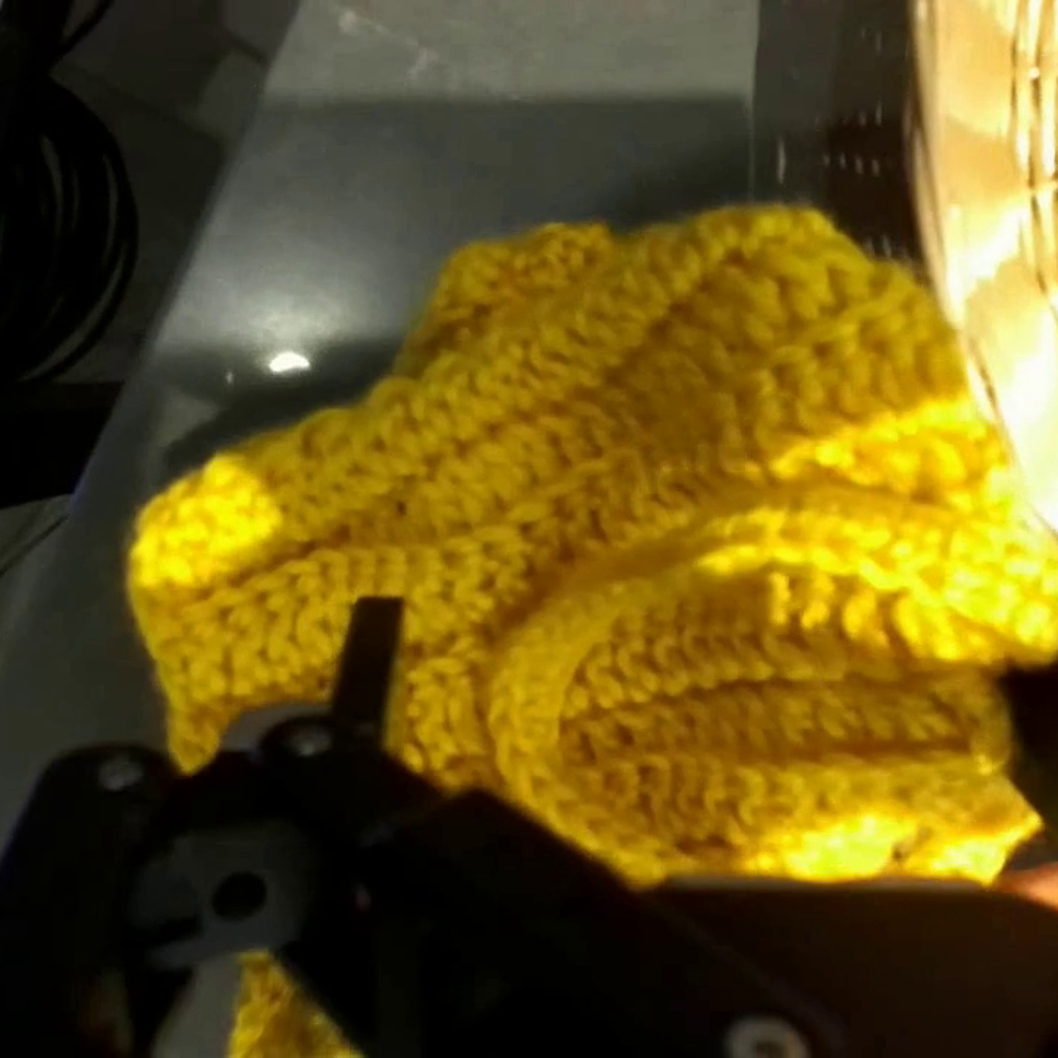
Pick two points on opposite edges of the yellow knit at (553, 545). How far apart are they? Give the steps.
True size: about 14.3 cm
Opposite edges: (132, 549), (1048, 541)
Size in the image = sqrt((1048 - 132)^2 + (549 - 541)^2) = 916 px
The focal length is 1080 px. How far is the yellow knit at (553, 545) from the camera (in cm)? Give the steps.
Distance = focal length * true size / size in the image = 1080 * 14.3 / 916 = 16.9 cm
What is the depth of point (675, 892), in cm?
9.6
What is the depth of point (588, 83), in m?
0.218
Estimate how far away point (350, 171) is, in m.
0.225
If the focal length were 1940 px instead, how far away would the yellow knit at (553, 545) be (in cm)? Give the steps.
Distance = focal length * true size / size in the image = 1940 * 14.3 / 916 = 30.3 cm
